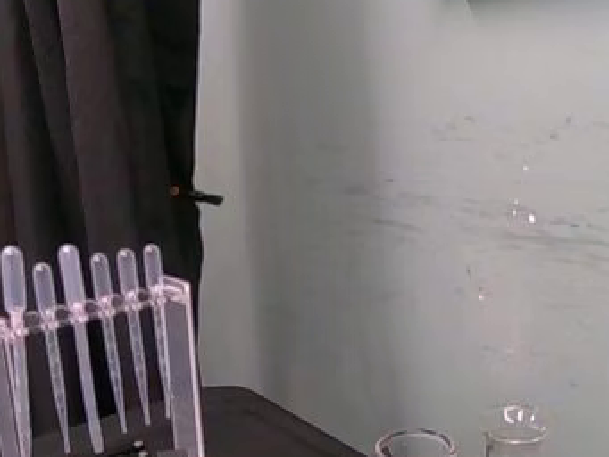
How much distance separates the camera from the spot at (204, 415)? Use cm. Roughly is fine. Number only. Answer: 81
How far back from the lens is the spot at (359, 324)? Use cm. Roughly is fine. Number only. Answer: 114
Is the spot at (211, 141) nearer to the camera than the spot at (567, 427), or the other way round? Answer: spot at (567, 427)
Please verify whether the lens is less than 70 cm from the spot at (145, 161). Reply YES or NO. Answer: NO.
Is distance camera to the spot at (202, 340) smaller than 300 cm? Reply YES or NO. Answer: YES.
